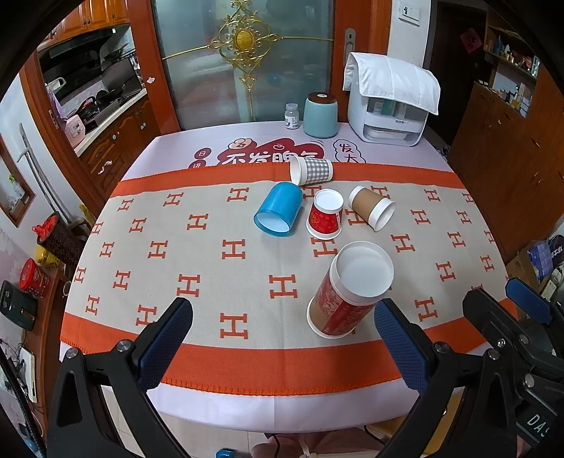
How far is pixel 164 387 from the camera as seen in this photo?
26.5 centimetres

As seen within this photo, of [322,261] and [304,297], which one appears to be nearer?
[304,297]

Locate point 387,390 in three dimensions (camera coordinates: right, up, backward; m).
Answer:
(0.173, -0.247, -0.258)

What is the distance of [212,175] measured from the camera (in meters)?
0.558

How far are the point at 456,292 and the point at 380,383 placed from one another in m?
0.257

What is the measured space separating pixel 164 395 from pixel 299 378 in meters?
0.234

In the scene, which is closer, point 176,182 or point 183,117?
point 176,182

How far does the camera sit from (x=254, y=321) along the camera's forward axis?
341 mm

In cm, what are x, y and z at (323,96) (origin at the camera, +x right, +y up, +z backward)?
(13.3, 44.6, -56.5)

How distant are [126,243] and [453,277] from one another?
76.9cm

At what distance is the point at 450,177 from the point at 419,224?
322 mm

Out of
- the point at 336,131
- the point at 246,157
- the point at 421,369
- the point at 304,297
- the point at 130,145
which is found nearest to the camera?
the point at 421,369

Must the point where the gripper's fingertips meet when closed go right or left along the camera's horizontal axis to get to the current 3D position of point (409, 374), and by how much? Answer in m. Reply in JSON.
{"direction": "right", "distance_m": 0.055}

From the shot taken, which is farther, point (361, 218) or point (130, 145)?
point (130, 145)

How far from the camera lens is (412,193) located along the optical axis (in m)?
0.504

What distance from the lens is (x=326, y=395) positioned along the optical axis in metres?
0.266

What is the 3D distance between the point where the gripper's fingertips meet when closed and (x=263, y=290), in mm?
250

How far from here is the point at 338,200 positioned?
15.07 inches

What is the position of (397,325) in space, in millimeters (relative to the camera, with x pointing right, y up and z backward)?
(55, -41, -87)

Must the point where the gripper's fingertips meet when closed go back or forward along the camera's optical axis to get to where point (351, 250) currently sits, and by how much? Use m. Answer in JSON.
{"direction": "forward", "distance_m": 0.088}

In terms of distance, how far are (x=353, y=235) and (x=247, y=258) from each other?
0.720ft

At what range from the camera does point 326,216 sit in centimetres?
38.2

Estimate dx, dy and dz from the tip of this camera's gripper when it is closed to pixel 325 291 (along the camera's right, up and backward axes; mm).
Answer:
(51, -25, -107)

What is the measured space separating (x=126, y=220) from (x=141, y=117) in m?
1.747

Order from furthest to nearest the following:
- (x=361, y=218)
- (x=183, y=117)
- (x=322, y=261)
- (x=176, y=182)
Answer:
(x=183, y=117) > (x=176, y=182) > (x=361, y=218) > (x=322, y=261)

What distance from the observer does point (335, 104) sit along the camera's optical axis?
569mm

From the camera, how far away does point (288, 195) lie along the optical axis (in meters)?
0.423
